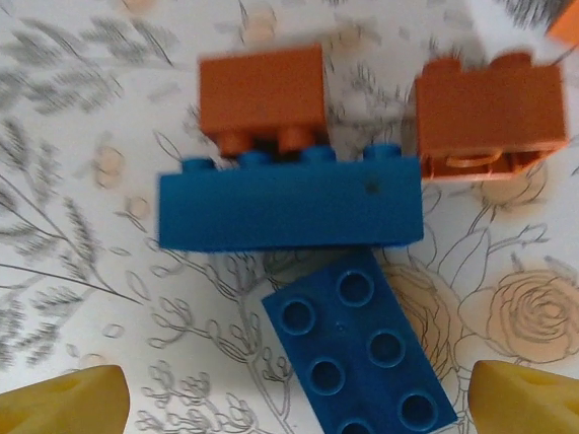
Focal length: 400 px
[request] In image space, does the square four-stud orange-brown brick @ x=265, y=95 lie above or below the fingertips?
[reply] above
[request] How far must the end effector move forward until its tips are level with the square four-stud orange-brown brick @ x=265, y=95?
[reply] 3.1 cm
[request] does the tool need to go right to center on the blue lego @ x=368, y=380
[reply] yes
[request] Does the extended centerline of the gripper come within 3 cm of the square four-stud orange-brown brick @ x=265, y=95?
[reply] no
